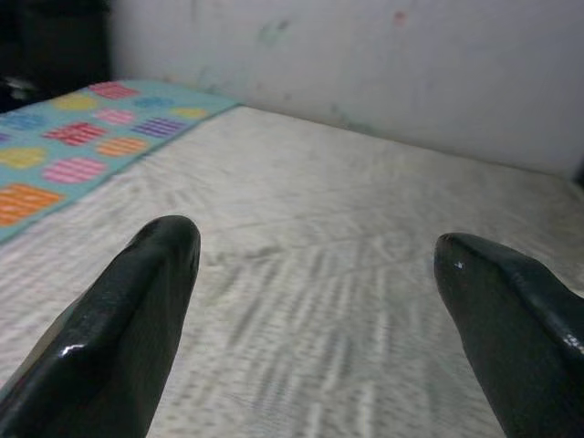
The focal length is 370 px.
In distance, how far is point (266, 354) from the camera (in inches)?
20.74

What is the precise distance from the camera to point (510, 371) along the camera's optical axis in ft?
0.23

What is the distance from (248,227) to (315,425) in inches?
16.46

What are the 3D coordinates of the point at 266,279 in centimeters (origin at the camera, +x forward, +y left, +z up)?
(65.4, 5.1, -10.9)

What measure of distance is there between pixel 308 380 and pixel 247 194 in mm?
493

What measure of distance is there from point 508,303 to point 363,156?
3.725 ft

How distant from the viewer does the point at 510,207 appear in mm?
999

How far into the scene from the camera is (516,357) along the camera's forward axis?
0.07 metres

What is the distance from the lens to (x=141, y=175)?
906 millimetres

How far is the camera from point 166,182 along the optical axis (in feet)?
2.93

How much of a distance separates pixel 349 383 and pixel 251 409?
137mm

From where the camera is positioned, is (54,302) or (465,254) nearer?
(465,254)

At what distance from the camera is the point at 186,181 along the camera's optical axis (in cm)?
90.9

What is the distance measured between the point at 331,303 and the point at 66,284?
43.1cm

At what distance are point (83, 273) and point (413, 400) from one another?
1.799ft

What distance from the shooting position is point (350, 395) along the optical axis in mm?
491

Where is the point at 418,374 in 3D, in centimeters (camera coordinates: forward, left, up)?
(53.2, -17.6, -22.6)

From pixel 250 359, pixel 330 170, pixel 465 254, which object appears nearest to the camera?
pixel 465 254

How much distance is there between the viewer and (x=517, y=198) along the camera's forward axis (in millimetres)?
1054

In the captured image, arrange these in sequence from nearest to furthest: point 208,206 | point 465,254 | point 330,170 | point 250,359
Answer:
point 465,254 → point 250,359 → point 208,206 → point 330,170

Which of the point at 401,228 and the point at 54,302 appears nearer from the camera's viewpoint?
the point at 54,302

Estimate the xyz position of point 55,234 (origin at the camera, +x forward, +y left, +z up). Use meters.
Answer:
(0.687, 0.450, -0.030)

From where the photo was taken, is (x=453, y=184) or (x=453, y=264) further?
(x=453, y=184)
